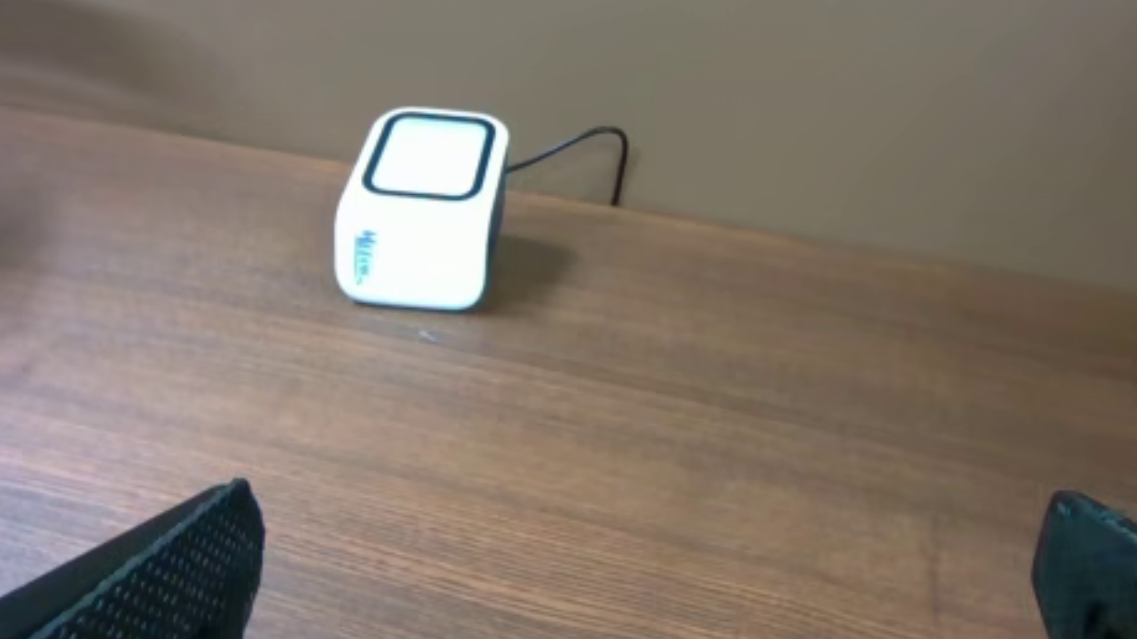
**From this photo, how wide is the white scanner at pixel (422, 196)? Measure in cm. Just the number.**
9.2

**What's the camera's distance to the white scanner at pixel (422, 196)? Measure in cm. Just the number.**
47.6

